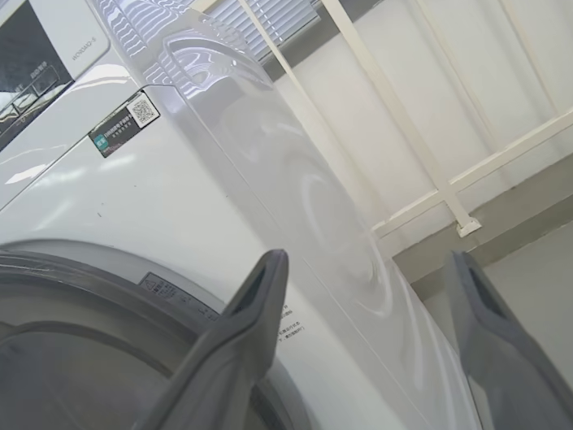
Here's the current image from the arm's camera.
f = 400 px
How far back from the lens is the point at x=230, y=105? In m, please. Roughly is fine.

That's 0.43 meters.

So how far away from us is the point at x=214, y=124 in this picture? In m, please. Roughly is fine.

Maybe 0.37 meters.

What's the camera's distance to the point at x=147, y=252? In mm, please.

354 millimeters or so.

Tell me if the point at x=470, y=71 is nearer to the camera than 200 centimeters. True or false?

True

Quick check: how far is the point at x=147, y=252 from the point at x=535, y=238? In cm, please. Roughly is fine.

Roughly 99 centimeters.

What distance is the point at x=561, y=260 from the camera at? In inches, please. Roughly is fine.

Estimated at 34 inches.

